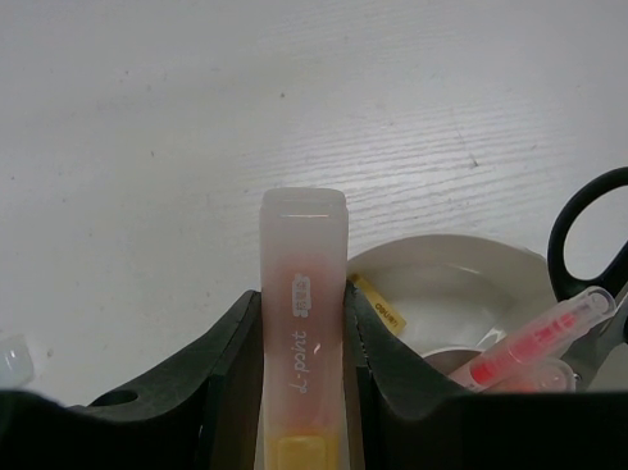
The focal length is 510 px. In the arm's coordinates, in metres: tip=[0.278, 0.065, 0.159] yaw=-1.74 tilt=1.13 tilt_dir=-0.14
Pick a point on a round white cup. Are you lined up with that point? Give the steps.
Round white cup: pixel (449, 296)
Spot straight below the gripper: (305, 299)
Gap right in the image ≈ 0.065 m
Gap up in the image ≈ 0.017 m
Image right, in the arm's axes = (cos(yaw), sin(yaw)) = (cos(-1.74), sin(-1.74)) = (-0.168, -0.986)
Image up, in the arm's axes = (-sin(yaw), cos(yaw)) = (0.986, -0.168)
Move = gap right × image right + gap up × image up = 0.065 × (-0.168, -0.986) + 0.017 × (0.986, -0.168) = (0.006, -0.067) m
Goal = tip + move = (0.278, 0.065) + (0.006, -0.067) = (0.284, -0.002) m
Length of the move = √(0.006² + (-0.067)²) = 0.067 m
Lined up (within 0.02 m)? 0.067 ≥ 0.02, so no
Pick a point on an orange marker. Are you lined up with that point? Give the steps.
Orange marker: pixel (301, 359)
Spot straight below the gripper: (305, 299)
Gap right in the image ≈ 0.000 m
Gap up in the image ≈ -0.017 m
Image right, in the arm's axes = (cos(yaw), sin(yaw)) = (cos(-1.74), sin(-1.74)) = (-0.168, -0.986)
Image up, in the arm's axes = (-sin(yaw), cos(yaw)) = (0.986, -0.168)
Move = gap right × image right + gap up × image up = 0.000 × (-0.168, -0.986) + (-0.017) × (0.986, -0.168) = (-0.017, 0.003) m
Goal = tip + move = (0.278, 0.065) + (-0.017, 0.003) = (0.261, 0.068) m
Length of the move = √((-0.017)² + 0.003²) = 0.017 m
Lined up (within 0.02 m)? 0.017 < 0.02, so yes
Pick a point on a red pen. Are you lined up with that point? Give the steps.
Red pen: pixel (526, 346)
Spot straight below the gripper: (305, 299)
Gap right in the image ≈ 0.068 m
Gap up in the image ≈ -0.014 m
Image right, in the arm's axes = (cos(yaw), sin(yaw)) = (cos(-1.74), sin(-1.74)) = (-0.168, -0.986)
Image up, in the arm's axes = (-sin(yaw), cos(yaw)) = (0.986, -0.168)
Move = gap right × image right + gap up × image up = 0.068 × (-0.168, -0.986) + (-0.014) × (0.986, -0.168) = (-0.025, -0.065) m
Goal = tip + move = (0.278, 0.065) + (-0.025, -0.065) = (0.253, 0.000) m
Length of the move = √((-0.025)² + (-0.065)²) = 0.070 m
Lined up (within 0.02 m)? 0.070 ≥ 0.02, so no
